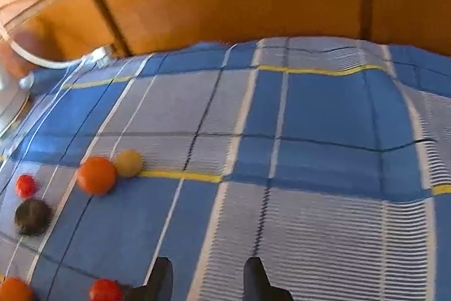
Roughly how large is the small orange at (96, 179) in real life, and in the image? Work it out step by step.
Real size ≈ 3.6 cm
Opposite edges: (96, 156), (96, 195)
Apparent size = 195 − 156 = 39 px
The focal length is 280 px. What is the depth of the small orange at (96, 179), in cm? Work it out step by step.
Distance = focal length × real size / apparent size = 280 × 3.6 / 39 = 25.8 cm
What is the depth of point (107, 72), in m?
0.41
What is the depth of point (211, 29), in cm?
36.6
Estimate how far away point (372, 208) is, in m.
0.19
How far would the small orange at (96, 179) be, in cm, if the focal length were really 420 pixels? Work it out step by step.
Distance = focal length × real size / apparent size = 420 × 3.6 / 39 = 38.8 cm
